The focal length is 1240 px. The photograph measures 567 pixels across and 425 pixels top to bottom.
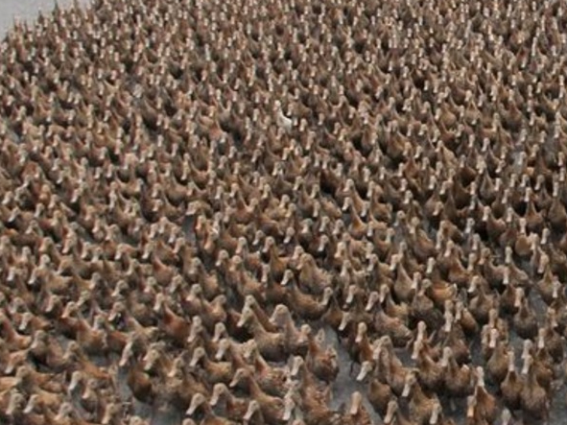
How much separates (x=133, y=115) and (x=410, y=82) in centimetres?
230

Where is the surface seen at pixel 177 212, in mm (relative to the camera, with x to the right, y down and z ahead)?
(-740, 0, 8603)

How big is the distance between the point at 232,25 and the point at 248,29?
0.82 feet

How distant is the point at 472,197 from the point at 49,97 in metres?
4.38

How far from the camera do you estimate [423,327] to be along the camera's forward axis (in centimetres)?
658

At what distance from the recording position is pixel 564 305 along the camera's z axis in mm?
6987

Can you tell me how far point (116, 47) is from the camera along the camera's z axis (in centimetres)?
1199

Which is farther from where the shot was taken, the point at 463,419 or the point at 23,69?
the point at 23,69

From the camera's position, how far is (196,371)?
6.66m

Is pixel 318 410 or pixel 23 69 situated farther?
pixel 23 69

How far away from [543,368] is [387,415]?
84 centimetres

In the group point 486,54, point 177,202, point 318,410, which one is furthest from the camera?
point 486,54

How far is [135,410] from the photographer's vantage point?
6.84 metres

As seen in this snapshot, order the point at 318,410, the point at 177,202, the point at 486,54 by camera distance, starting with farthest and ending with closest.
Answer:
the point at 486,54
the point at 177,202
the point at 318,410

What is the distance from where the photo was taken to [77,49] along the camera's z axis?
11960 mm

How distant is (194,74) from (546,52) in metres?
3.15

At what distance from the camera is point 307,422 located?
20.5 ft

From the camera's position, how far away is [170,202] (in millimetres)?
8788

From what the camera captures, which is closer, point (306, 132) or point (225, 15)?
point (306, 132)

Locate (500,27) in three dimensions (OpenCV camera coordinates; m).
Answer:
(2.00, -1.71, 11.40)

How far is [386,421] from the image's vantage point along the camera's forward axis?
611cm

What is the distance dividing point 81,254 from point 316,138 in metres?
2.30

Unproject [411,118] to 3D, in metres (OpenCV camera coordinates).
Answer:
(0.98, -0.72, 9.49)
